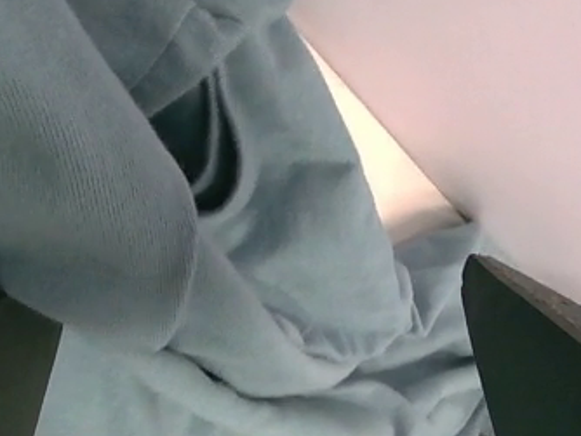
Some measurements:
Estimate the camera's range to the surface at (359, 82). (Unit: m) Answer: 0.241
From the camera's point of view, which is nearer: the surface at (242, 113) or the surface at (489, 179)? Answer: surface at (242, 113)
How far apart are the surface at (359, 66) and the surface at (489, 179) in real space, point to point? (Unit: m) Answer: 0.104
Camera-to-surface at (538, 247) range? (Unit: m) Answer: 0.398
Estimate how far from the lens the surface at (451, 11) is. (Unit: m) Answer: 0.173
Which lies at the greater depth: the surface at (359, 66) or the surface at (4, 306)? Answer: surface at (359, 66)
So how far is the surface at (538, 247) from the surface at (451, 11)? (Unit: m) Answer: 0.256
